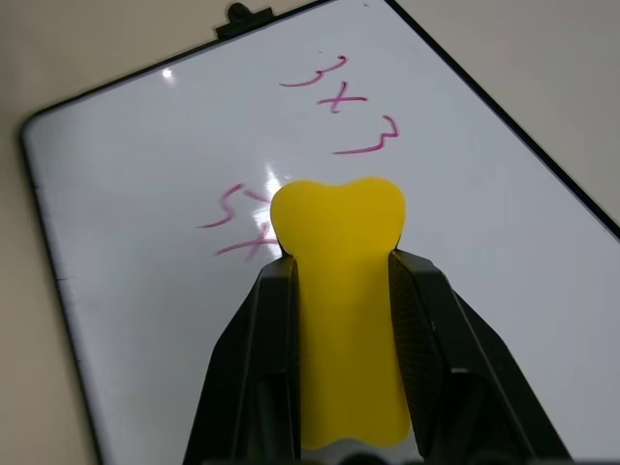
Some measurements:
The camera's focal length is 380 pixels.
Would you say the drawings at 337,101 lies more than 35 centimetres from where the camera is? Write 1 for yes and 0 for no.
0
Would you say the spot at 380,207 lies more than 5 centimetres from where the camera is? Write 1 for yes and 0 for no.
1
Would you say the spot at 297,205 lies more than 6.9 centimetres from where the camera is? Write 1 for yes and 0 for no.
1
Would you say the spot at 360,249 lies more than 5 centimetres from where the camera is? Write 1 for yes and 0 for no.
1
Would you say the spot at 119,421 lies more than 10 centimetres from where the camera is? Write 1 for yes and 0 for no.
1
Would you say the yellow eraser at 339,300 lies more than 4 centimetres from where the camera is? Write 1 for yes and 0 for no.
1
